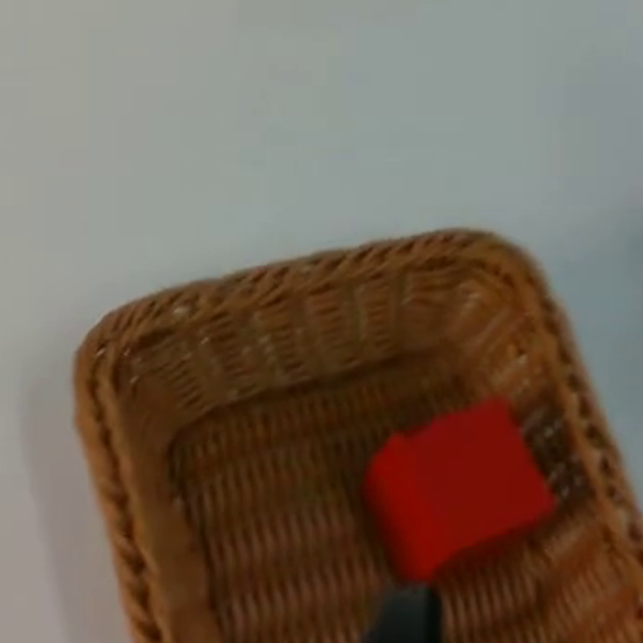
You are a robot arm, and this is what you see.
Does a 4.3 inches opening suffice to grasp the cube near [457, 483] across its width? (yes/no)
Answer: yes
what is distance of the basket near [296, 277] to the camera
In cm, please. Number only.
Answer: 44.9
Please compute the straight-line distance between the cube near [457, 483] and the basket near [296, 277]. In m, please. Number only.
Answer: 0.103
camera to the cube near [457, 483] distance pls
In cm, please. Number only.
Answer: 41.7
